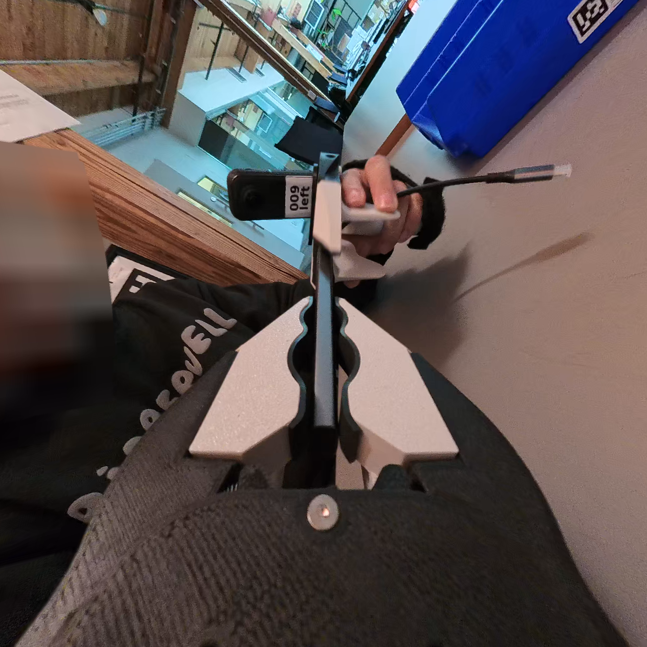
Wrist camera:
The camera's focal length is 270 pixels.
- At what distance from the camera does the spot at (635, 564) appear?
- 11.3 centimetres
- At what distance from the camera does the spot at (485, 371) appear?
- 20.5 centimetres
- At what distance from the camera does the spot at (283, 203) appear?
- 27.2 centimetres
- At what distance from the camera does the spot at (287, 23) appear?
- 469.1 centimetres
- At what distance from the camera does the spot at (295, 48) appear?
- 461.6 centimetres
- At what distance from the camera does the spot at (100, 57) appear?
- 341.8 centimetres
